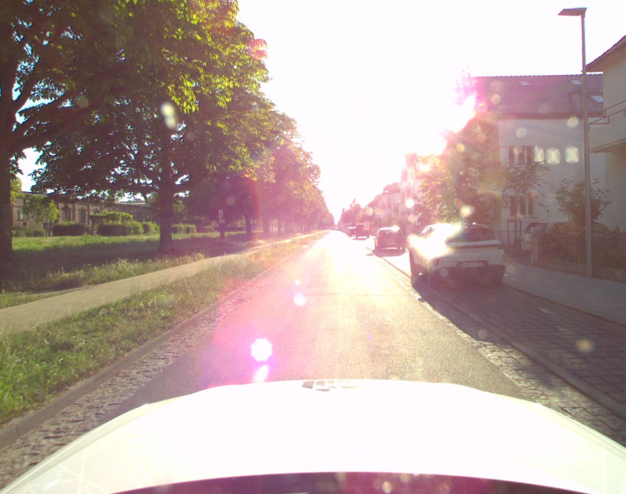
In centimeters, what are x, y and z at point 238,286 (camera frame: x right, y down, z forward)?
(-195, 102, 1094)

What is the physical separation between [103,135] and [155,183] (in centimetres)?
521

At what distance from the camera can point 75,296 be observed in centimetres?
900

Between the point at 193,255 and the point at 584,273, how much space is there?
15471 millimetres

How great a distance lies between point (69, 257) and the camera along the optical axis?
19798 mm

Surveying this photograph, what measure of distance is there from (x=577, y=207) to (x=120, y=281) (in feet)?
45.5

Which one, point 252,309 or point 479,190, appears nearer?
point 252,309

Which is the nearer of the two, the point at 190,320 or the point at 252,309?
the point at 190,320

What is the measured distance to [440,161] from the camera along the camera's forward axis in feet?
72.9

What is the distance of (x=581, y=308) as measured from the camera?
7.10 metres

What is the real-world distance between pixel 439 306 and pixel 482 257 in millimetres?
2356

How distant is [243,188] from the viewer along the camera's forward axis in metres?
34.7

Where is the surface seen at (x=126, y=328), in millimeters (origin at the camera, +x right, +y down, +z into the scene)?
(-2746, 1182, 6241)

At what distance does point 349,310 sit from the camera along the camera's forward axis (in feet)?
25.3

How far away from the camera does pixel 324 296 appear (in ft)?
31.1

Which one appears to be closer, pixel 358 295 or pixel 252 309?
pixel 252 309

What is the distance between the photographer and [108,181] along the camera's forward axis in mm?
16270

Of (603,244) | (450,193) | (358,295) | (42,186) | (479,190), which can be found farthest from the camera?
(479,190)

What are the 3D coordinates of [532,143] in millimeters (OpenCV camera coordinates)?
(12688, -5925, 22849)

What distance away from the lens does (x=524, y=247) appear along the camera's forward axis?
1702cm

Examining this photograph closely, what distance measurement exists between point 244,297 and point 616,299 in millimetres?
7789

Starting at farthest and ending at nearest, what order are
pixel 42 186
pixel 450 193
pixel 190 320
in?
1. pixel 450 193
2. pixel 42 186
3. pixel 190 320

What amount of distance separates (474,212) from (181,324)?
70.0 ft
